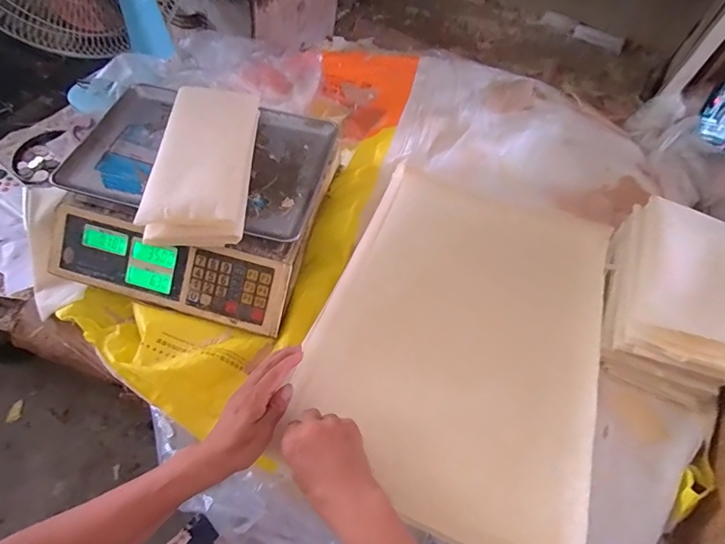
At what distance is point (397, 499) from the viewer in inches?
17.73

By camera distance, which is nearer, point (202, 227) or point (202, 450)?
point (202, 450)

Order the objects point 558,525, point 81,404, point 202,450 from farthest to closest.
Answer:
1. point 81,404
2. point 558,525
3. point 202,450

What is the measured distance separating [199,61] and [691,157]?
34.99 inches

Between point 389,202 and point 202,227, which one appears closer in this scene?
point 202,227

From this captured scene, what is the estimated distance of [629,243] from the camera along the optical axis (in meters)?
0.640

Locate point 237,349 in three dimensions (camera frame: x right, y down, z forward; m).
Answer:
(-0.162, 0.099, 0.511)

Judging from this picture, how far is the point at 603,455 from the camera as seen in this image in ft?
1.637

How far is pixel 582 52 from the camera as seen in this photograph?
1.037 meters

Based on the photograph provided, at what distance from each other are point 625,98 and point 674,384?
2.386 ft

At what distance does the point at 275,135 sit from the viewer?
0.611m

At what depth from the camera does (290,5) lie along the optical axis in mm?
808

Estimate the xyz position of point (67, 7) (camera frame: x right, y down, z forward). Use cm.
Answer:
(-48.2, -43.0, 62.4)

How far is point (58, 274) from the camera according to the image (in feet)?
1.722

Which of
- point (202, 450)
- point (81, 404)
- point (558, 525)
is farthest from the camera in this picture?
point (81, 404)

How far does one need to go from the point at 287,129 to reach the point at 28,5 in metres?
0.490

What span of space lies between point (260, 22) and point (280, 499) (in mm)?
804

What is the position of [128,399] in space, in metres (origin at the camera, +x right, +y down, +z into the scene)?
(-0.544, 0.295, 0.899)

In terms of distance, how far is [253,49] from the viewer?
29.69 inches

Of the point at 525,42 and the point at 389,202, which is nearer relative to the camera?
the point at 389,202

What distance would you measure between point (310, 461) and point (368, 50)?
903 millimetres

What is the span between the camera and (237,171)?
468 millimetres

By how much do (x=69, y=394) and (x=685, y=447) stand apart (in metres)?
1.133
